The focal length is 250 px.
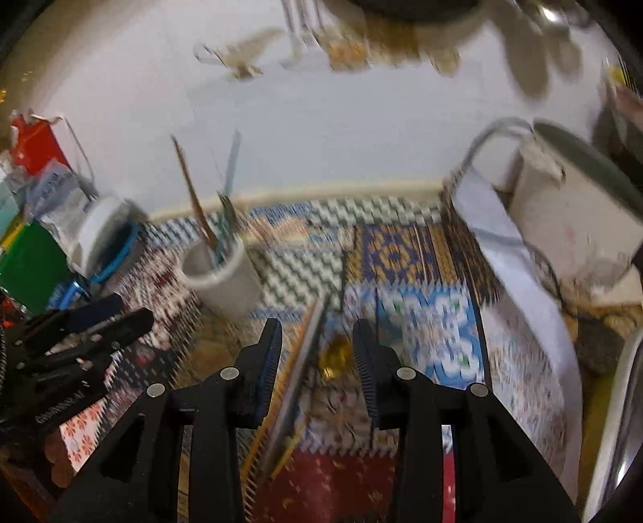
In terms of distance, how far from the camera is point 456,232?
0.312m

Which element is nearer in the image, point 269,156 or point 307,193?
point 269,156

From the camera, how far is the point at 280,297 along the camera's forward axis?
1.084 ft

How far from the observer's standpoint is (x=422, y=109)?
0.282 m

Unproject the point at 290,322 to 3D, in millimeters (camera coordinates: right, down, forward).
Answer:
(-30, 70, 305)

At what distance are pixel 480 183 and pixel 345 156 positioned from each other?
0.211 m

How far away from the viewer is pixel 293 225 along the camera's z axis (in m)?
0.410

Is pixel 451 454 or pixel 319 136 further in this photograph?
pixel 319 136

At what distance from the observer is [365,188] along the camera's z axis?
1.298 ft

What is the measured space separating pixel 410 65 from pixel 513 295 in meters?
0.311

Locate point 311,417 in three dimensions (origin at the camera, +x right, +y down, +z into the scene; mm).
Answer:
(-3, 159, 227)

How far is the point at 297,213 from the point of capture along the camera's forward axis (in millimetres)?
420

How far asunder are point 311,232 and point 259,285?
126 mm

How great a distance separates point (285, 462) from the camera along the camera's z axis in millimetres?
197

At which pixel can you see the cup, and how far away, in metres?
(219,277), 0.252 metres

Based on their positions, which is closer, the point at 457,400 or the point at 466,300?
the point at 457,400

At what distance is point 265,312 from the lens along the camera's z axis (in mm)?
320

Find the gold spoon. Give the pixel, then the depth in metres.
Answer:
[337, 355], 0.264 metres

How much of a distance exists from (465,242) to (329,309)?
202 mm
